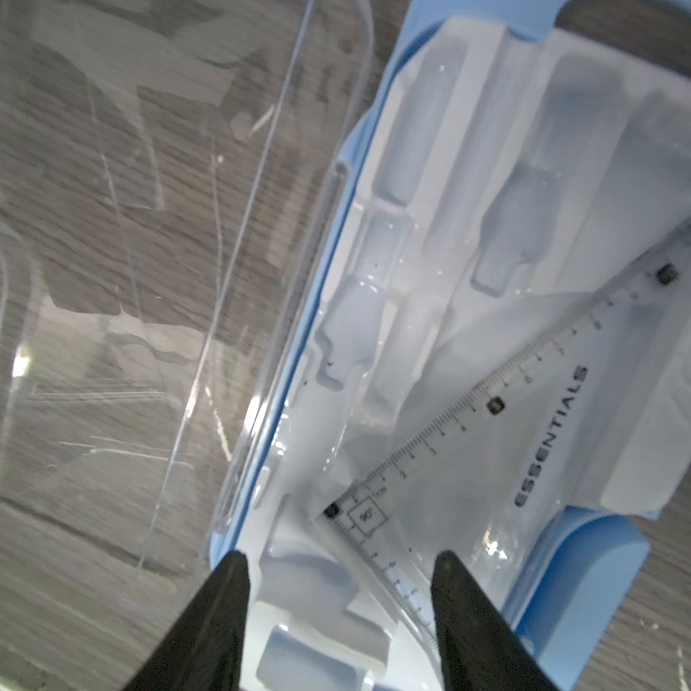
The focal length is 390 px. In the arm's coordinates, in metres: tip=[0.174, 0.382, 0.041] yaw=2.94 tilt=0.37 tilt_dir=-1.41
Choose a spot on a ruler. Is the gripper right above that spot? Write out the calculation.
Ruler: pixel (353, 519)
Going straight down, the gripper lands at: (362, 535)
Error right in the image ≈ -0.002 m
Error up in the image ≈ 0.004 m
Image right, in the arm's axes = (cos(yaw), sin(yaw)) = (cos(2.94), sin(2.94)) = (-0.980, 0.200)
Image up, in the arm's axes = (-sin(yaw), cos(yaw)) = (-0.200, -0.980)
Move = error right · image right + error up · image up = -0.002 · (-0.980, 0.200) + 0.004 · (-0.200, -0.980) = (0.001, -0.004) m
New position = tip + move = (0.174, 0.382) + (0.001, -0.004) = (0.175, 0.378) m
Distance to move = √(0.001² + (-0.004)²) = 0.004 m
Lined up (within 0.02 m)? 0.004 < 0.02, so yes
